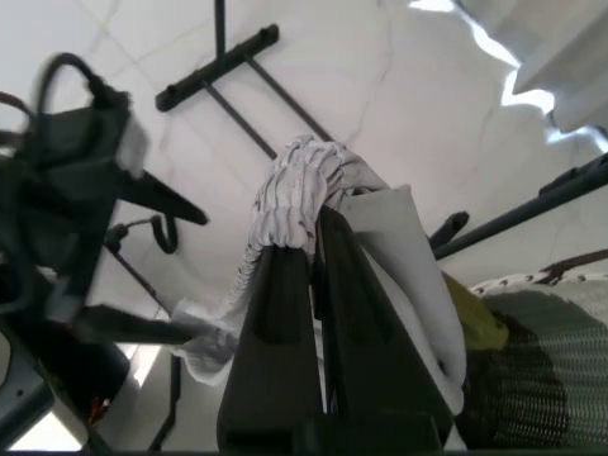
Prompt: Can you see whether the spot at pixel (533, 374) or the spot at pixel (297, 128) is farther from the camera?
Response: spot at pixel (297, 128)

Prompt: Can you see whether the spot at pixel (546, 338) or the spot at pixel (193, 61) is farther from the camera?
Response: spot at pixel (193, 61)

Prompt: What's the camera's distance to the spot at pixel (175, 143) in millimetres? No need to be exact.
Response: 1000

Prompt: So how far away from us is the spot at pixel (430, 129) in this picture in millimetres? No need to be exact.
Response: 1147

Prompt: distance from camera to the spot at pixel (257, 150) in millimetres? No need to be exact.
Response: 1037

Prompt: Measure the spot at pixel (193, 61) to the spot at pixel (430, 129), straight line. Report lengths in millimetres. No need to be exact.
Response: 673

